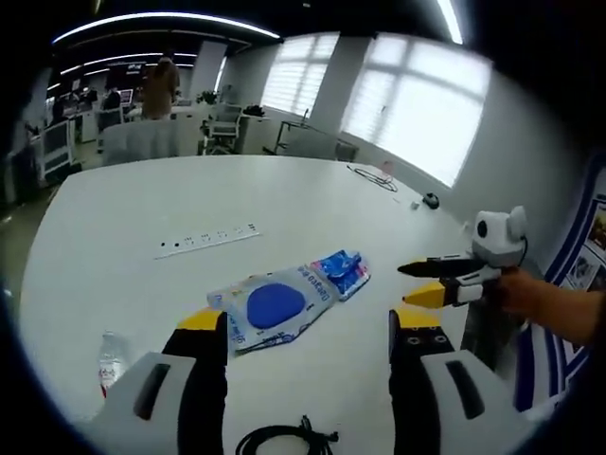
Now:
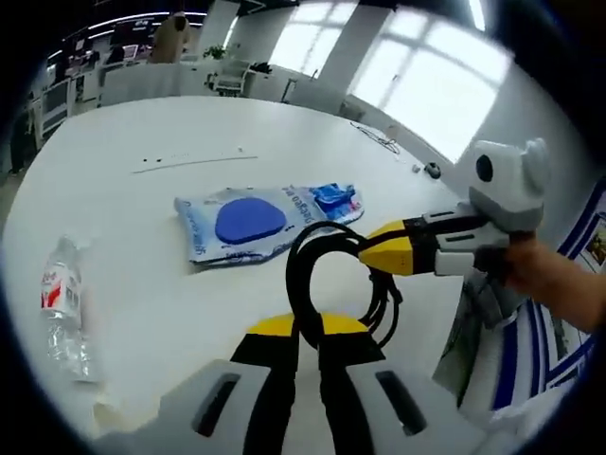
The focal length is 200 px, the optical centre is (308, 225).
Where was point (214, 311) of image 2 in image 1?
[260, 385]
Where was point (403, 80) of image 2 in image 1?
[392, 110]
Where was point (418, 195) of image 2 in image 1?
[420, 234]
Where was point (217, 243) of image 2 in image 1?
[252, 330]
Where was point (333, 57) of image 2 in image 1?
[322, 94]
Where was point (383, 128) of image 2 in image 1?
[379, 164]
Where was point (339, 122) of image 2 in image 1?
[336, 168]
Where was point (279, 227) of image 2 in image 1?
[301, 308]
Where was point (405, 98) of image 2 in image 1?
[396, 128]
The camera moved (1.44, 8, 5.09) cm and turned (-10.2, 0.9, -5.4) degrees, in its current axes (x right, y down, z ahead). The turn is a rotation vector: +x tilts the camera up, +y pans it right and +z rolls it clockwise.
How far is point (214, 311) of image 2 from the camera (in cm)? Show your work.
In image 1: (260, 385)
Lens distortion: too large to triangulate
Depth by eye ≈ 18.7 cm
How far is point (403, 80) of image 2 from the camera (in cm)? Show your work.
In image 1: (392, 110)
Lens distortion: too large to triangulate
Depth by eye ≈ 171.9 cm
